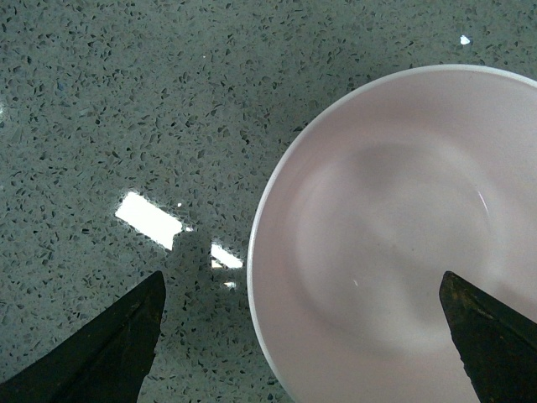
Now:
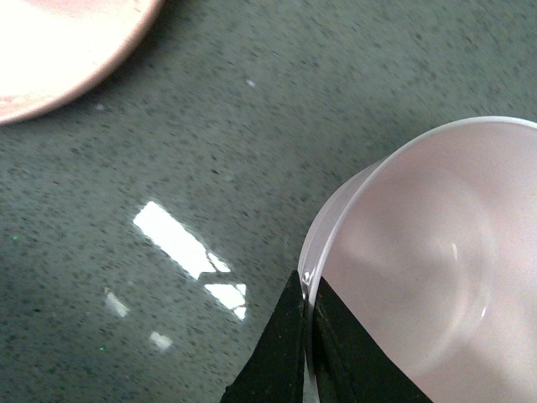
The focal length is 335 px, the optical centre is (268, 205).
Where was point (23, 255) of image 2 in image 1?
out of view
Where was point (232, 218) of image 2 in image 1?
[96, 164]
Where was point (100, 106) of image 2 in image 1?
out of view
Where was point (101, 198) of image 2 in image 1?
out of view
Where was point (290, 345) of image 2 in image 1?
on the gripper
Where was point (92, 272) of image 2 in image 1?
out of view
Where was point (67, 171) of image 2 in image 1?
out of view
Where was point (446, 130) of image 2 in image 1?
moved
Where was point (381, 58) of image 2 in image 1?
out of view
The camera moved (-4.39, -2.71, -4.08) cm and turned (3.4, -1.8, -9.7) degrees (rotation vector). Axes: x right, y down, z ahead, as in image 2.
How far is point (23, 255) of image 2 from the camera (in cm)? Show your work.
Match in image 1: out of view, so can't triangulate
Estimated depth ~ 18.2 cm
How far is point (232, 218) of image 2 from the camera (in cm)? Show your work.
Match in image 1: (96, 164)
Lens distortion: small
Corrected for the turn = (96, 164) rotated by (-3.4, 1.8, 9.7) degrees = (118, 158)
Disparity in x = 118 - 232 = -114 px
Pixels from centre = 118 - 268 = -150 px
Depth = (focal length * move right - pixels from centre * move ahead) / disparity = (335 * (-4.39) - (-150) * (-4.08)) / (-114) = (-1470.65 - 612) / (-114) = -2082.65 / (-114) = 18.3 cm
